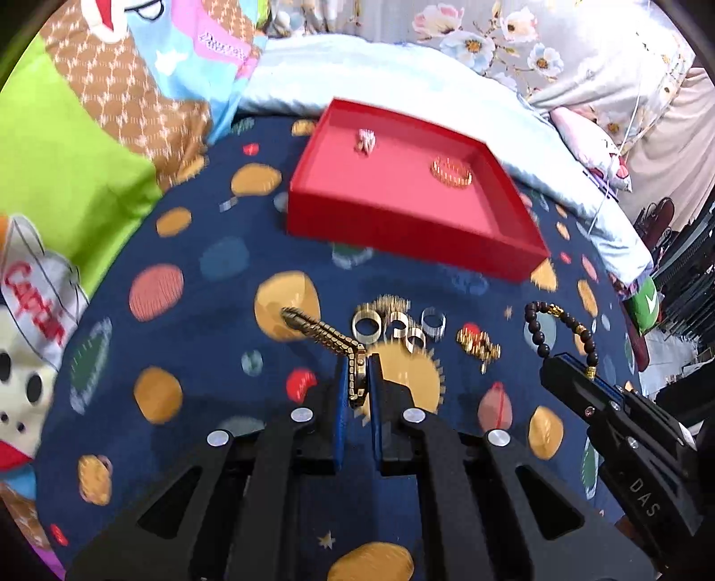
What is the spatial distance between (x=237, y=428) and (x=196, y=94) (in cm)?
38.6

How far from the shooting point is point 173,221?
20.5 cm

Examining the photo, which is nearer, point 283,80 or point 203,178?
point 203,178

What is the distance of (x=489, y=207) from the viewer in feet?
1.054

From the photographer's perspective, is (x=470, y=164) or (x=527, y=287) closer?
(x=527, y=287)

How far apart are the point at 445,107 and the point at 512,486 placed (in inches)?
23.26

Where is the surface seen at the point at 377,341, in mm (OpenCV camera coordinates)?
(14, 36, 189)

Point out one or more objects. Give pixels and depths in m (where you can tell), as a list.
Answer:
- red tray (402,228): 0.206 m
- dark bead bracelet (559,331)
- gold bangle (452,172)
- small pale ornament (365,140): 0.323 m
- gold link bracelet (322,333)

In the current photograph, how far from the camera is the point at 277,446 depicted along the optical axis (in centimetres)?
6.5

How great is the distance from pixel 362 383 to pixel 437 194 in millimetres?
260

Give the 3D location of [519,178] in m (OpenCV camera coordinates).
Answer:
(0.287, -0.198, 0.399)

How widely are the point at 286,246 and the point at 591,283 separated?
432 mm

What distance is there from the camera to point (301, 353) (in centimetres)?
17.2

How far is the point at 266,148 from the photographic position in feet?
0.951

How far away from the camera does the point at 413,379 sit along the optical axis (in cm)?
18.0

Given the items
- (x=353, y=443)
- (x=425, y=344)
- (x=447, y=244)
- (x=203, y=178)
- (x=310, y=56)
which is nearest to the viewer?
(x=353, y=443)

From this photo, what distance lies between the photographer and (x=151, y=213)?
0.207 metres

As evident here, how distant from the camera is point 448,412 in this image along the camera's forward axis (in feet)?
0.562
